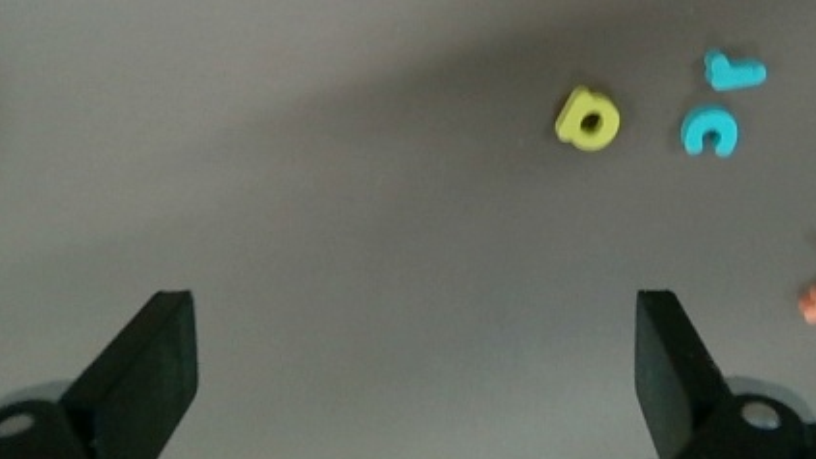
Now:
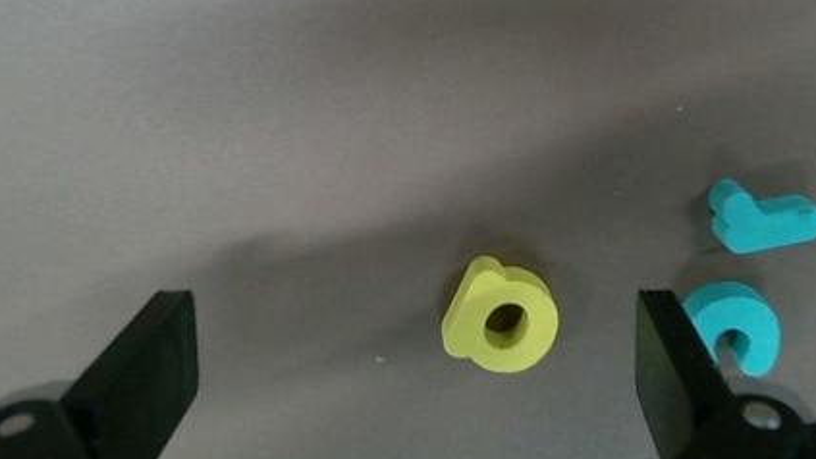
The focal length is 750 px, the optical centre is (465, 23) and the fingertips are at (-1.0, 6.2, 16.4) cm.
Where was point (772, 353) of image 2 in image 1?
[733, 142]
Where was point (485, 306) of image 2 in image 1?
[580, 114]
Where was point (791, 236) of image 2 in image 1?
[747, 80]
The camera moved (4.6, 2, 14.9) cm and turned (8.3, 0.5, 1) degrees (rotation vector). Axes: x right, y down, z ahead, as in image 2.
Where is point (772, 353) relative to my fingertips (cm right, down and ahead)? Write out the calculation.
In image 1: (733, 142)
Lens distortion: small
Without the rotation = (733, 142) rotated by (-8.3, -0.5, -1) degrees = (738, 251)
Parallax in y = 251 − 353 = -102 px
Pixels from centre = 251 − 23 = 228 px
Depth = (focal length × move down − pixels from centre × move ahead) / parallax = (750 × 2 − 228 × 14.9) / (-102) = (1500 − 3397.2) / (-102) = -1897.2 / (-102) = 18.6 cm
Right of the camera = (x − centre x) × depth / focal length = (772 − 465) × 18.6 / 750 = 7.6 cm
Down from the camera = (y − centre y) × depth / focal length = (353 − 23) × 18.6 / 750 = 8.2 cm
From the fingertips = (right, down, depth) − fingertips = (7.6, 8.2, 18.6) − (-1.0, 6.2, 16.4) = (8.6, 2.0, 2.2) cm
Between the fingers? no
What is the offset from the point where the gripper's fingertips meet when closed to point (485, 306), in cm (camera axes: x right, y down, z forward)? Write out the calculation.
In image 1: (580, 114)
Lens distortion: small
Without the rotation = (580, 114) rotated by (-8.3, -0.5, -1) degrees = (579, 225)
Parallax in x = 579 − 485 = 94 px
Pixels from centre = 579 − 465 = 114 px
Depth = (focal length × move right − pixels from centre × move ahead) / parallax = (750 × 4.6 − 114 × 14.9) / 94 = (3450 − 1698.6) / 94 = 1751.4 / 94 = 18.6 cm
Right of the camera = (x − centre x) × depth / focal length = (485 − 465) × 18.6 / 750 = 0.5 cm
Down from the camera = (y − centre y) × depth / focal length = (306 − 23) × 18.6 / 750 = 7.0 cm
From the fingertips = (right, down, depth) − fingertips = (0.5, 7.0, 18.6) − (-1.0, 6.2, 16.4) = (1.5, 0.8, 2.2) cm
Between the fingers? no
